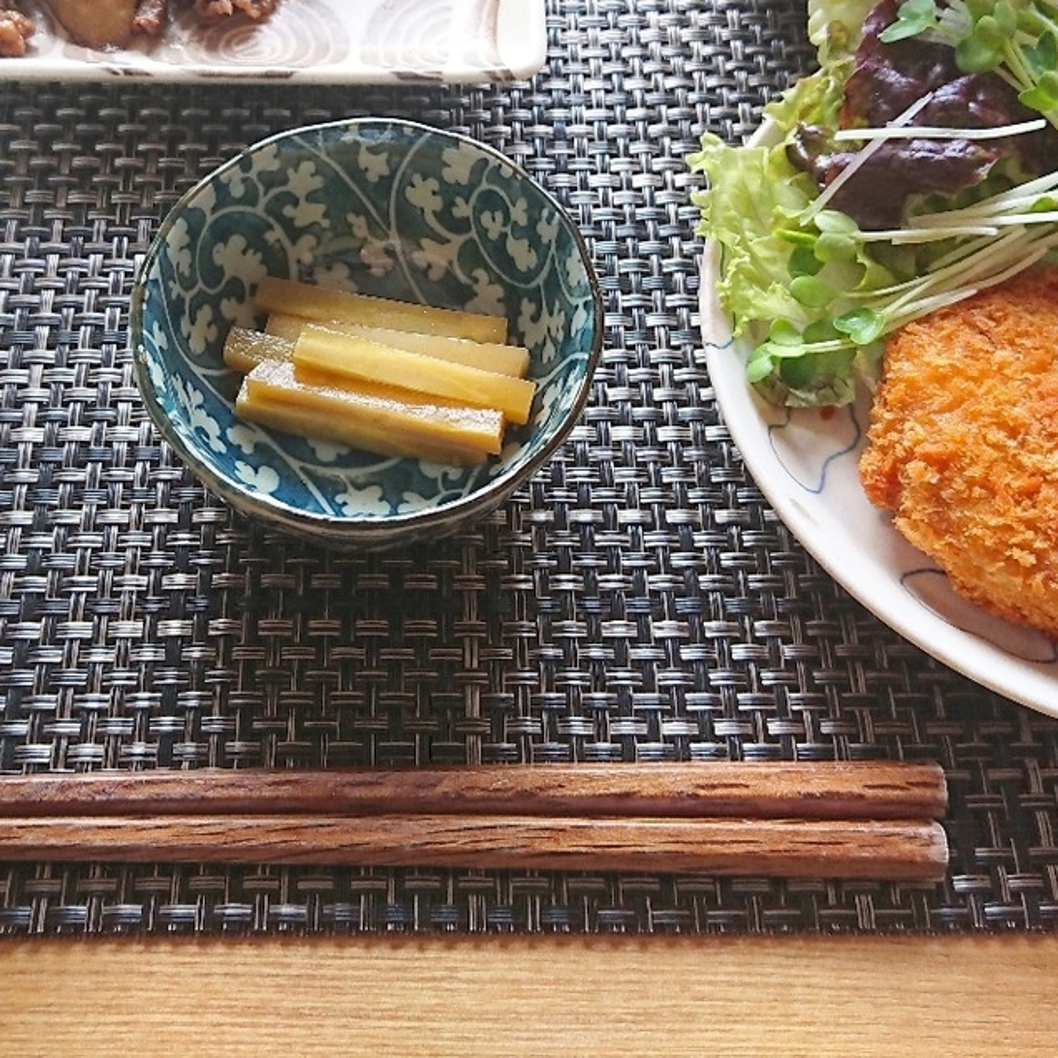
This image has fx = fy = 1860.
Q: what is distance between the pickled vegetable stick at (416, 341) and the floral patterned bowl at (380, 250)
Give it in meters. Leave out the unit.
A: 0.027
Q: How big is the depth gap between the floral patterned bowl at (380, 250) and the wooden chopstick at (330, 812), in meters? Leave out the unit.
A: 0.055
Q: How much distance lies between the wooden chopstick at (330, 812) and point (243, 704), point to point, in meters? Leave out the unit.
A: 0.026
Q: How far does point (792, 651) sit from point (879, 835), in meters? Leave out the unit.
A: 0.036
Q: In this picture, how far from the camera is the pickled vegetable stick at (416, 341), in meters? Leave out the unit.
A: 0.341
